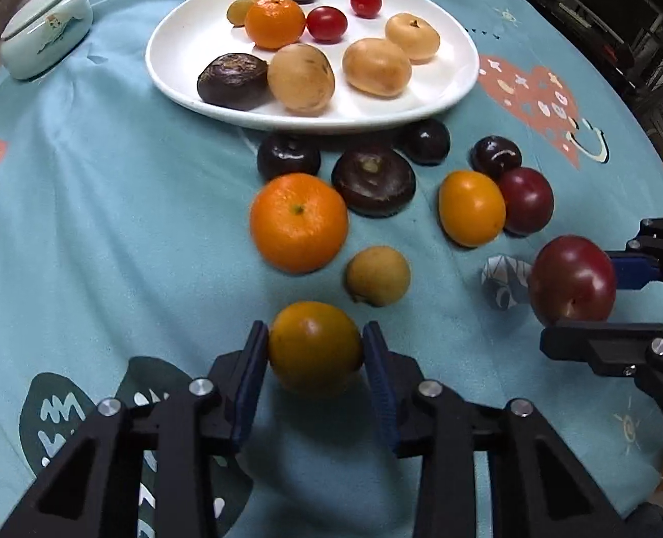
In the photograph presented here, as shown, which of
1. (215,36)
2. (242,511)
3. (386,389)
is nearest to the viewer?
(386,389)

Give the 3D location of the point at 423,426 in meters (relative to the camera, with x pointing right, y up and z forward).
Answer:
(0.024, -0.041, 0.071)

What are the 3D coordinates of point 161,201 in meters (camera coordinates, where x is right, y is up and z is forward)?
(-0.095, 0.037, 0.155)

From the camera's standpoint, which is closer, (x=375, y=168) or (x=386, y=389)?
(x=386, y=389)

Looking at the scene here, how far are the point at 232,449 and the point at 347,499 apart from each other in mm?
88

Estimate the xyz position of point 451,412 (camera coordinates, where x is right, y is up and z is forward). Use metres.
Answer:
(0.031, -0.037, 0.070)

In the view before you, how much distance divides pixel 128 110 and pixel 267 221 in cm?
16.1

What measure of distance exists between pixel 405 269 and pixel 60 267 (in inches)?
7.58

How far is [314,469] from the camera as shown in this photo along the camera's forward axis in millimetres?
121

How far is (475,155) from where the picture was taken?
0.176 m

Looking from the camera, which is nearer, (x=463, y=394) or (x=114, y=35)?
(x=463, y=394)

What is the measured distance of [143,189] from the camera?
0.155m

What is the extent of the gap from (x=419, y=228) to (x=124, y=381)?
174 mm

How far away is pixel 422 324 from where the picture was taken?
0.490 ft

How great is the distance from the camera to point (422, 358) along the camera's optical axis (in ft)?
0.472

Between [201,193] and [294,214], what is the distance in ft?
0.223

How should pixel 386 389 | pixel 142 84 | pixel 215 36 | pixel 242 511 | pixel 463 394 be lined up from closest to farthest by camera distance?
pixel 386 389, pixel 242 511, pixel 463 394, pixel 142 84, pixel 215 36

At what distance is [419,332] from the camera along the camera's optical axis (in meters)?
0.148

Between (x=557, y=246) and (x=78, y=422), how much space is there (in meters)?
0.237

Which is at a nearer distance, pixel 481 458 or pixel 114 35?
pixel 481 458

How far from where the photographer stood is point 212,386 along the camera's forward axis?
7.6 centimetres

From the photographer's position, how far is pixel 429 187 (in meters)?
0.173

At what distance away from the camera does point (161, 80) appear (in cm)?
14.4
